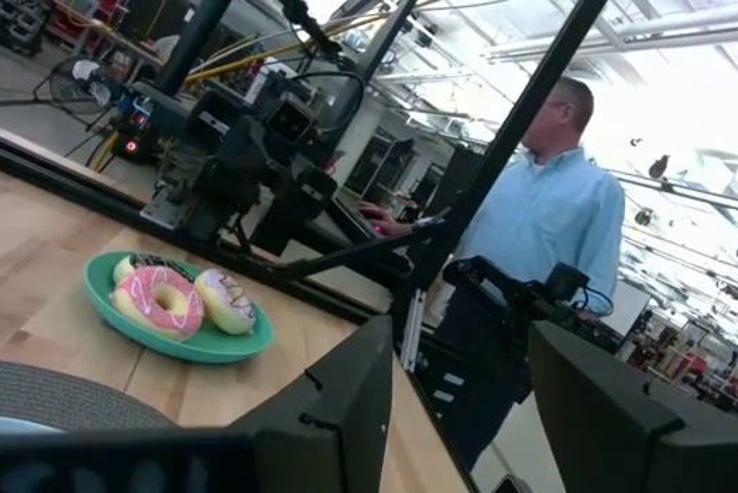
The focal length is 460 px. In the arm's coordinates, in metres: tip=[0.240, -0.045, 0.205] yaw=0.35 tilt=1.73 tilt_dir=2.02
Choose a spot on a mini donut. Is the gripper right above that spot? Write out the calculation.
Mini donut: pixel (134, 262)
Going straight down, the gripper lands: below the picture
Offset right in the picture ≈ -0.216 m
Offset up in the picture ≈ 0.298 m
Picture right, in the arm's axes = (cos(yaw), sin(yaw)) = (cos(0.35), sin(0.35)) = (0.939, 0.343)
Picture up, in the arm's axes = (-sin(yaw), cos(yaw)) = (-0.343, 0.939)
Move = offset right · picture right + offset up · picture up = -0.216 · (0.939, 0.343) + 0.298 · (-0.343, 0.939) = (-0.305, 0.206) m
Goal = tip + move = (0.240, -0.045) + (-0.305, 0.206) = (-0.065, 0.161) m
Length of the move = √((-0.305)² + 0.206²) = 0.368 m
Lined up (within 0.02 m)? 0.368 ≥ 0.02, so no
